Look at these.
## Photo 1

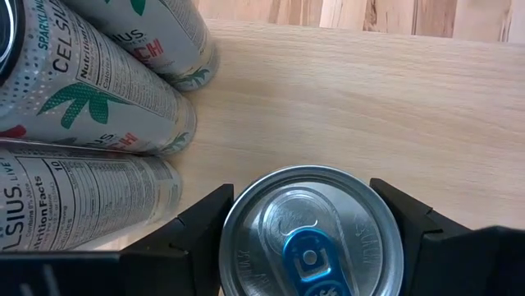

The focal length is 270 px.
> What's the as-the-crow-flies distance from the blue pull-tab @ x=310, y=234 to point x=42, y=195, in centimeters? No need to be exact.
10 cm
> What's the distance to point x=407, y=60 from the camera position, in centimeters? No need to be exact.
22 cm
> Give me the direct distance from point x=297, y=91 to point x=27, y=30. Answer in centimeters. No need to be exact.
18 cm
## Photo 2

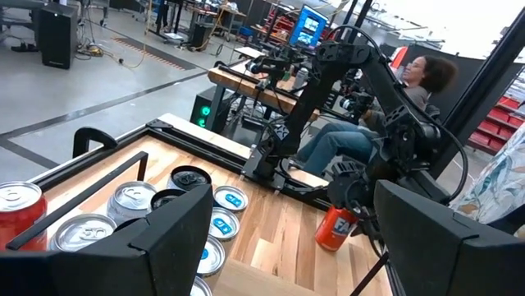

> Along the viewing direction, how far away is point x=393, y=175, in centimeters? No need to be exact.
46 cm
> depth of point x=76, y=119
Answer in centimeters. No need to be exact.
237 cm
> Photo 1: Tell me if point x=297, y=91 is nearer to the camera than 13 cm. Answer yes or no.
no
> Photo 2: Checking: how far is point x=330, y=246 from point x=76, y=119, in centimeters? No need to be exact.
259 cm
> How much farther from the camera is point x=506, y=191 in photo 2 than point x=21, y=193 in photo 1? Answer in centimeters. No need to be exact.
196 cm
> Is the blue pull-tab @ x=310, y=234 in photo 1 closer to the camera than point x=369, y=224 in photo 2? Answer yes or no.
yes
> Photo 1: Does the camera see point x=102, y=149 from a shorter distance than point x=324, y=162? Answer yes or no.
yes
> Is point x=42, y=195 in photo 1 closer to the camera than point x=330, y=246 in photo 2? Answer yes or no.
yes
